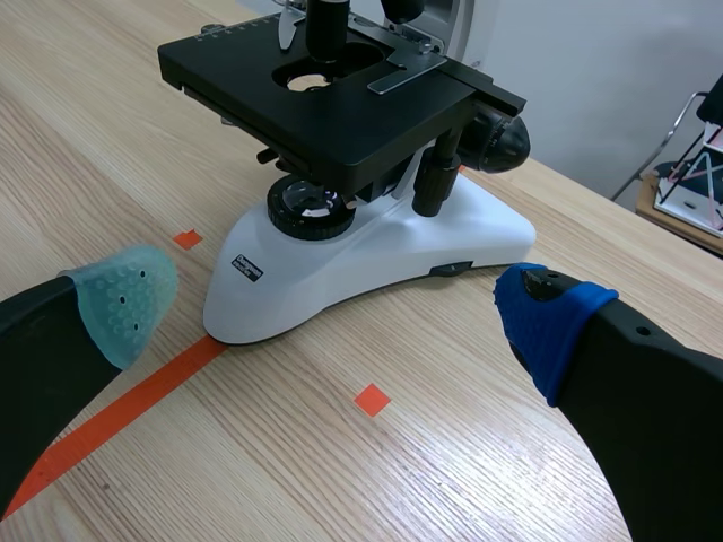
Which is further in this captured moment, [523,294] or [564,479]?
[564,479]

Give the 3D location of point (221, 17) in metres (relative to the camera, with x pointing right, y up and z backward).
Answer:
(-0.234, 0.401, -0.697)

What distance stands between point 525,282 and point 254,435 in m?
0.240

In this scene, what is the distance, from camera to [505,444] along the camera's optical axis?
0.313 meters

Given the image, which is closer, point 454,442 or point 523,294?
point 523,294

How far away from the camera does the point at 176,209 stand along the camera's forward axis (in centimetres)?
41.2

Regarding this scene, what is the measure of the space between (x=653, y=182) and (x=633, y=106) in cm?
26.5

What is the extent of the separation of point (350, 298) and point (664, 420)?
0.311 m

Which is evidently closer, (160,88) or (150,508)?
(150,508)

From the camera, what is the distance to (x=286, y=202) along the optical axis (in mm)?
315

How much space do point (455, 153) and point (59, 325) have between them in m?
0.269

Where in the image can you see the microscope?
[362, 192]

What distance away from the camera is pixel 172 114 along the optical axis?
19.99 inches

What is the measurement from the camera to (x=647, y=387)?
73mm

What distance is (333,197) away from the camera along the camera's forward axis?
1.077 feet

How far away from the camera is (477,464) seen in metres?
0.301

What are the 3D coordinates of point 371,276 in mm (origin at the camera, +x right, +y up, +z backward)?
(2, -6, -351)

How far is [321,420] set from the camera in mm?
304
